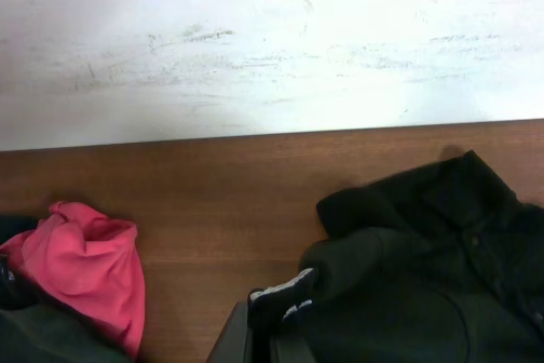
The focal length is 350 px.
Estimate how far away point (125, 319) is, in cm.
34.9
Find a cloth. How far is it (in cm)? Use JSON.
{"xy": [76, 257], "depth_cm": 35.1}
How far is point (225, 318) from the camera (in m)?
0.37
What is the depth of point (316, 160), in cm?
40.7
